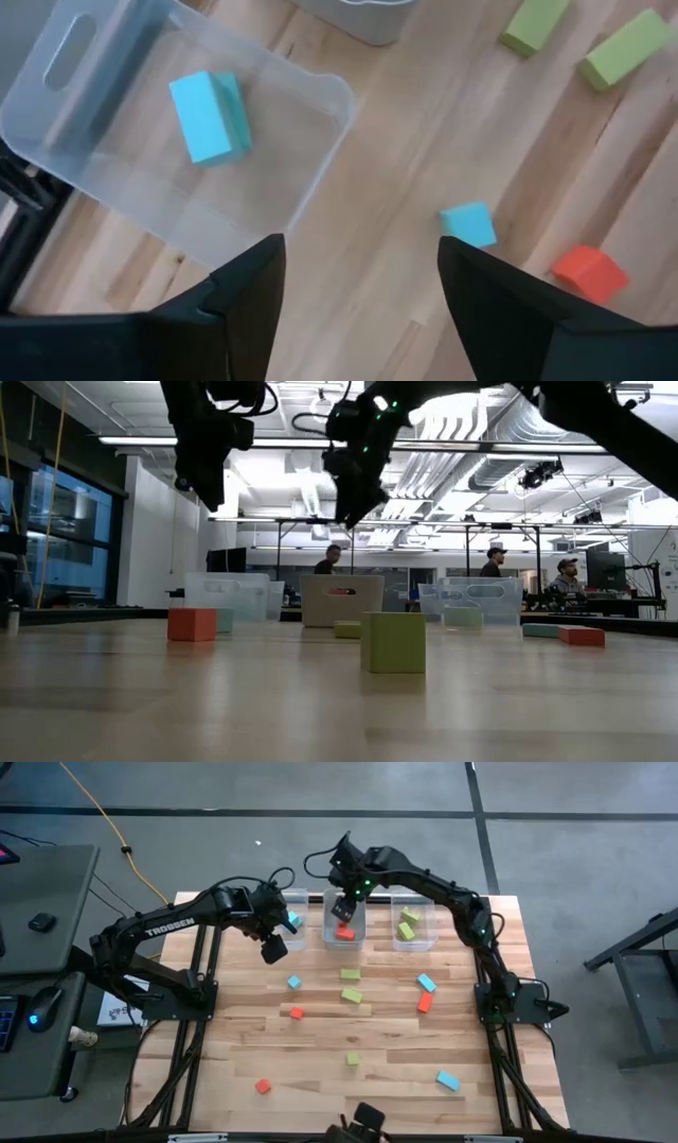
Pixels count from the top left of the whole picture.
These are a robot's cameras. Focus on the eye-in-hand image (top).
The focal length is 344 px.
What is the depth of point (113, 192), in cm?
28.7
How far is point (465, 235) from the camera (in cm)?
24.7
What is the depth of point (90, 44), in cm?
23.8
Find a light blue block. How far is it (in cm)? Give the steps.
Location: (208, 114)
Edges: (181, 128), (230, 112)
Size in the image = √((230 - 181)² + (128 - 112)²) = 52 px
Actual size ≈ 3.4 cm
Distance from the camera = focal length · actual size / size in the image = 344 · 3.4 / 52 = 22.5 cm
